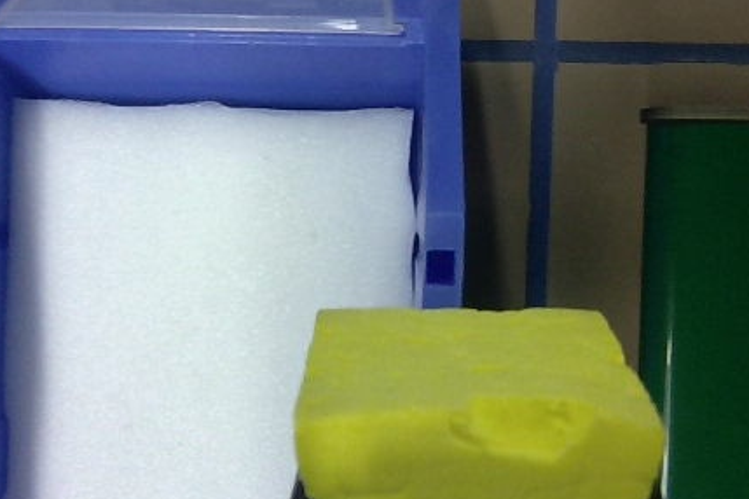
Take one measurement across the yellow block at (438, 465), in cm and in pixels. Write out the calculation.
True size ≈ 5.8 cm
Edges: (299, 465), (660, 465)
Size in pixels = 660 − 299 = 361 px
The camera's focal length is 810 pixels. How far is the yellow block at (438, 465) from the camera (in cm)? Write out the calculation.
Distance from the camera = focal length × true size ÷ size in pixels = 810 × 5.8 ÷ 361 = 13.0 cm
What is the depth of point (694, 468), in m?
0.30
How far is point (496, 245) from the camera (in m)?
0.37
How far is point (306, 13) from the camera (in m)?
0.31
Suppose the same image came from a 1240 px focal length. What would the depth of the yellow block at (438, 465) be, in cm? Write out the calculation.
Distance from the camera = focal length × true size ÷ size in pixels = 1240 × 5.8 ÷ 361 = 19.9 cm
